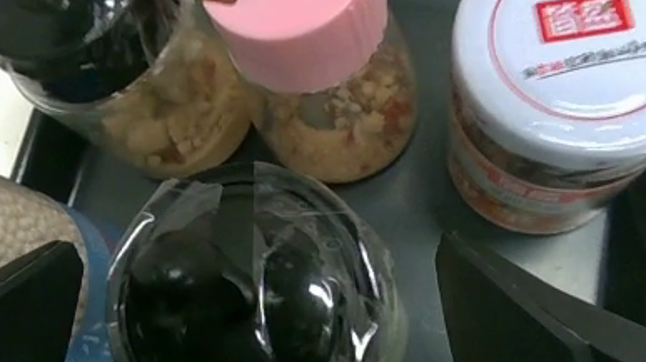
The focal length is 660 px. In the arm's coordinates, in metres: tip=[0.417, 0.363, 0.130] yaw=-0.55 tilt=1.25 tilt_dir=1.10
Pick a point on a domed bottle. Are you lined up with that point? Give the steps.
Domed bottle: at (251, 312)
Spot straight below the gripper: (256, 252)
Gap right in the image ≈ 0.004 m
Gap up in the image ≈ -0.015 m
Image right, in the arm's axes = (cos(yaw), sin(yaw)) = (cos(-0.55), sin(-0.55)) = (0.853, -0.523)
Image up, in the arm's axes = (-sin(yaw), cos(yaw)) = (0.523, 0.853)
Move = gap right × image right + gap up × image up = 0.004 × (0.853, -0.523) + (-0.015) × (0.523, 0.853) = (-0.004, -0.015) m
Goal = tip + move = (0.417, 0.363) + (-0.004, -0.015) = (0.413, 0.348) m
Distance to move = √((-0.004)² + (-0.015)²) = 0.016 m
Lined up (within 0.02 m)? 0.016 < 0.02, so yes
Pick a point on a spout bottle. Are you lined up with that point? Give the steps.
Spout bottle: at (75, 12)
Spot straight below the gripper: (256, 252)
Gap right in the image ≈ -0.046 m
Gap up in the image ≈ 0.065 m
Image right, in the arm's axes = (cos(yaw), sin(yaw)) = (cos(-0.55), sin(-0.55)) = (0.853, -0.523)
Image up, in the arm's axes = (-sin(yaw), cos(yaw)) = (0.523, 0.853)
Move = gap right × image right + gap up × image up = -0.046 × (0.853, -0.523) + 0.065 × (0.523, 0.853) = (-0.005, 0.080) m
Goal = tip + move = (0.417, 0.363) + (-0.005, 0.080) = (0.412, 0.443) m
Distance to move = √((-0.005)² + 0.080²) = 0.080 m
Lined up (within 0.02 m)? 0.080 ≥ 0.02, so no
